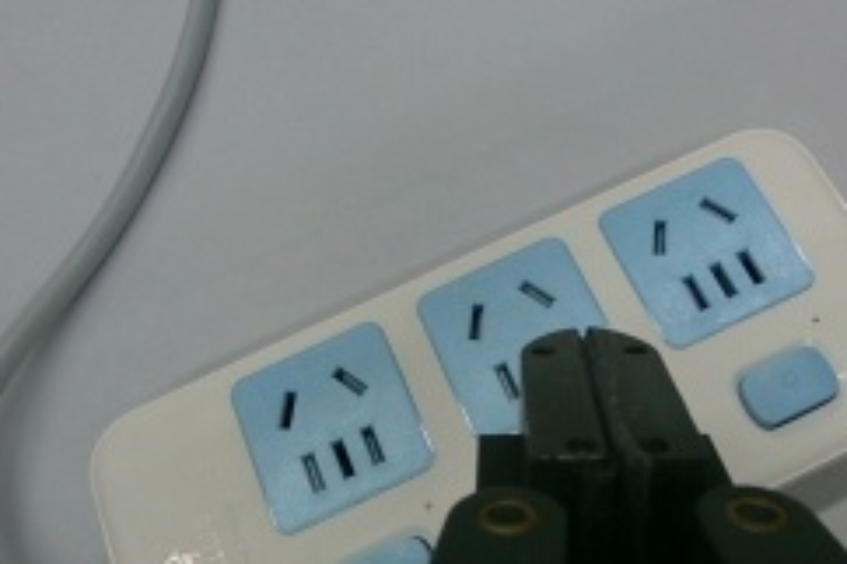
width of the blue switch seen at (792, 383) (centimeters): 1.3
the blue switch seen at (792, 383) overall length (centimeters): 1.8
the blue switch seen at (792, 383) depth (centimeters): 14.6
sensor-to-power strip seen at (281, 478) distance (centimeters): 15.0
